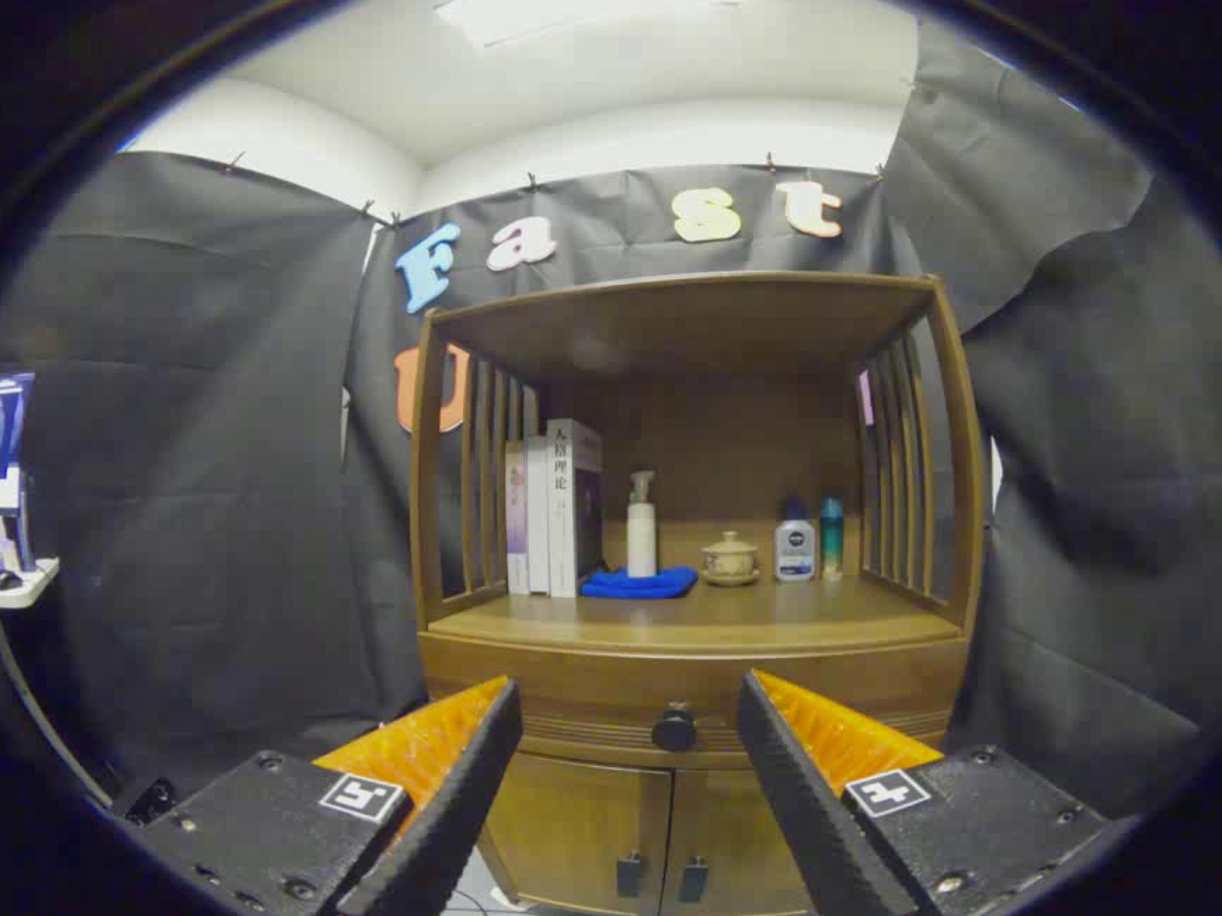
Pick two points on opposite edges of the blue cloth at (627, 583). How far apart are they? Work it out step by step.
True size ≈ 15.3 cm
Opposite edges: (581, 585), (694, 582)
Size in pixels = sqrt((694 - 581)^2 + (585 - 582)^2) = 113 px
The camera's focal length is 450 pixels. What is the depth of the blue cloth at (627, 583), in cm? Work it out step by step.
Distance = focal length * true size / size in pixels = 450 * 15.3 / 113 = 60.9 cm
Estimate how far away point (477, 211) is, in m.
1.191
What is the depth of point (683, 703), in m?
0.351
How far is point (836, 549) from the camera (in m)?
0.658
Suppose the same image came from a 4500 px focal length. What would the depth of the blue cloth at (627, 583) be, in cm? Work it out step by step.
Distance = focal length * true size / size in pixels = 4500 * 15.3 / 113 = 609.3 cm
